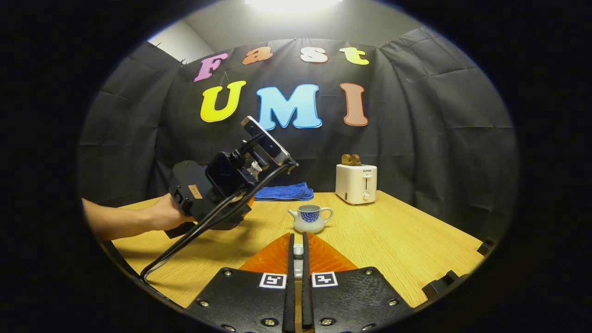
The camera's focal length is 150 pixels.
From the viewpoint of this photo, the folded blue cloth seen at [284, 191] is 670 mm away.
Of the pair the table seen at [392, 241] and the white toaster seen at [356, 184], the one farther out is the white toaster.
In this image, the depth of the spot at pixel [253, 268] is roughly 75 mm.
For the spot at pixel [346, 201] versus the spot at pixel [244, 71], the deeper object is the spot at pixel [244, 71].
